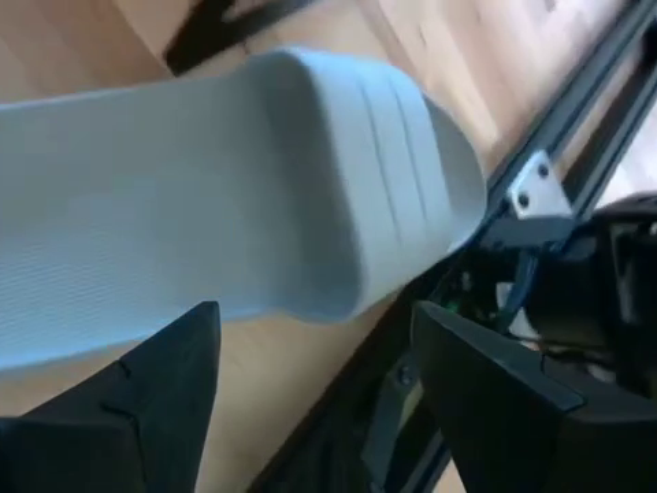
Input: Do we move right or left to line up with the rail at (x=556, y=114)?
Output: The answer is right.
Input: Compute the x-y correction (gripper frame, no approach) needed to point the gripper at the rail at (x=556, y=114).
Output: Go 17.7cm to the right and 3.3cm up.
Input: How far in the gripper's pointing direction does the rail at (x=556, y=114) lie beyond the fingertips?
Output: Still 22.8cm.
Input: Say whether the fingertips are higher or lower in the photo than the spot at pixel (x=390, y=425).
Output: The fingertips are higher in the photo.
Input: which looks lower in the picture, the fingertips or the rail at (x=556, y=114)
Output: In the picture, the fingertips appear lower than the rail at (x=556, y=114).
